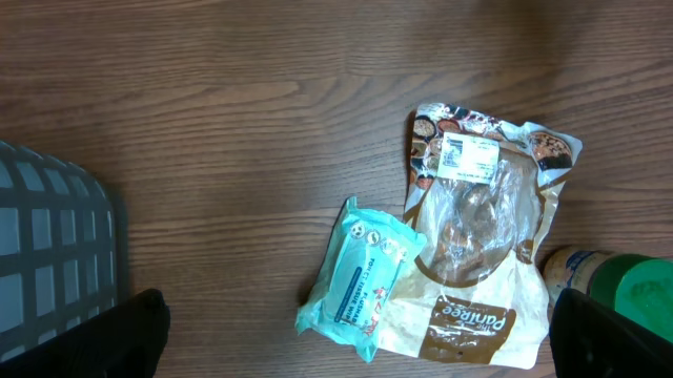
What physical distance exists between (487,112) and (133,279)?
36.8cm

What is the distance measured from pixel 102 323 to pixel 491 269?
0.944ft

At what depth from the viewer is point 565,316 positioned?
3.41 inches

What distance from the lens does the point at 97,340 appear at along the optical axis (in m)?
0.065

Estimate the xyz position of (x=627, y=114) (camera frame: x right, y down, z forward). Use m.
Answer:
(0.287, -0.075, 0.334)

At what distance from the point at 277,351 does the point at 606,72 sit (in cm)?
41.7

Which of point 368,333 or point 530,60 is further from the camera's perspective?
point 530,60

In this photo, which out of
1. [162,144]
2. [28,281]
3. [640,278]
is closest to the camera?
[28,281]

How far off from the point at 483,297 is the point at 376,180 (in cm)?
13.7

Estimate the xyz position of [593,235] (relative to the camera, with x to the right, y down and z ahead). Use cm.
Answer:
(24.7, 4.4, 32.6)

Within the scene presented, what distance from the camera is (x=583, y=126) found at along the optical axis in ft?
1.089

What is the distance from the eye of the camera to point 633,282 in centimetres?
24.0

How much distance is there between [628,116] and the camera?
0.334 meters

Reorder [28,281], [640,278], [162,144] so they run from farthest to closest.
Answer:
[162,144], [640,278], [28,281]

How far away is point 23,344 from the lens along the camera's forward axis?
0.596 feet

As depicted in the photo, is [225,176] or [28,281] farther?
[225,176]

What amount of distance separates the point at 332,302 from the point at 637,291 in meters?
0.223

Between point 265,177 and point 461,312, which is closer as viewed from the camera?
point 461,312

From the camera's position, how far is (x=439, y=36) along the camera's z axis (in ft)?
1.087

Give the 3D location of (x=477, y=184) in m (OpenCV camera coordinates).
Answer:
(0.122, -0.005, 0.297)

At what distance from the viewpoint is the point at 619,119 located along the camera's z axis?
0.334m

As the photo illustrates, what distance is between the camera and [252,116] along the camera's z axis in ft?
1.053

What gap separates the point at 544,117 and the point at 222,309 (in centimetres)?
35.7
